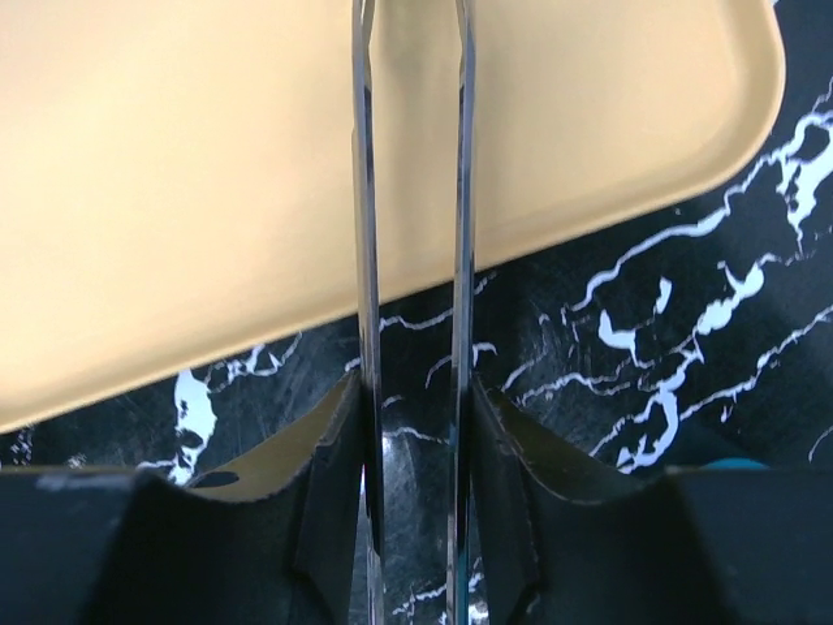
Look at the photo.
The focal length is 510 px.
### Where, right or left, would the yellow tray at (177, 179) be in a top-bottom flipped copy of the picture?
left

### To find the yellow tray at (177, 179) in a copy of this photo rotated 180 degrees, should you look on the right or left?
right

